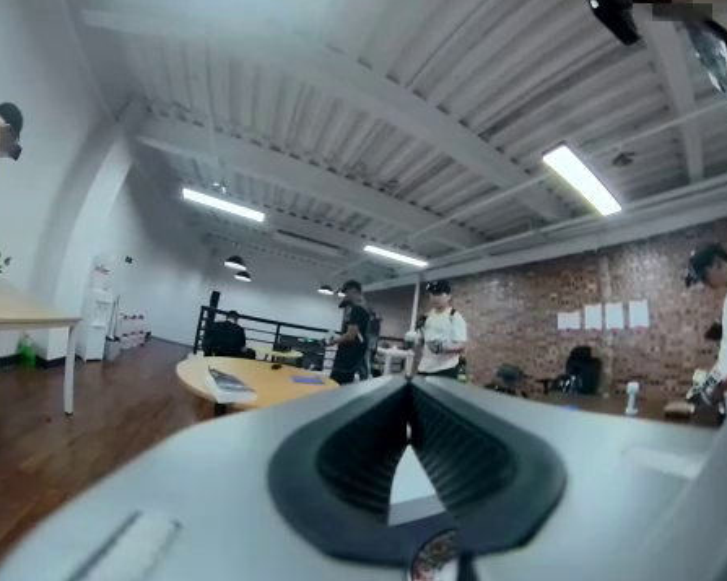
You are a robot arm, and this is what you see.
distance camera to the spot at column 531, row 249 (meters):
2.99
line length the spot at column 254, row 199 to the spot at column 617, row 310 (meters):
5.38
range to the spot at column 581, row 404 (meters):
1.13
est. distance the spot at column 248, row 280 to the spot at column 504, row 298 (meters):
4.70
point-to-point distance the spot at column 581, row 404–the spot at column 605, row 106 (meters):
2.19
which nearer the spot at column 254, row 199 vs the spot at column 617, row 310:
spot at column 617, row 310
